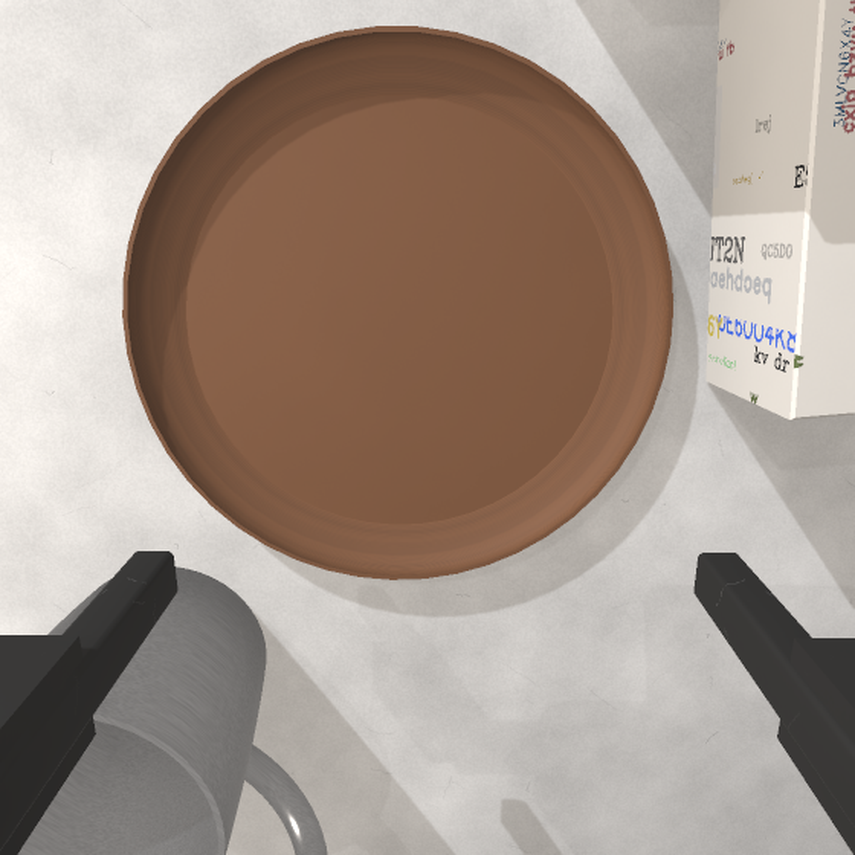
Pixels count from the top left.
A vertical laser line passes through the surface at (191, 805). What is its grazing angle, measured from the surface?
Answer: 3 degrees
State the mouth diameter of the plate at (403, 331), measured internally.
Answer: 15.4 centimetres
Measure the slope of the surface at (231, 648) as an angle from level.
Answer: 87 degrees
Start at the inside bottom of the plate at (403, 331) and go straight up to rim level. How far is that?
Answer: 0.9 centimetres
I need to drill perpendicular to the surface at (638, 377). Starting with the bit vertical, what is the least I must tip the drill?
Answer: 33 degrees
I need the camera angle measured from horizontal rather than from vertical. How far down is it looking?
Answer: 74 degrees
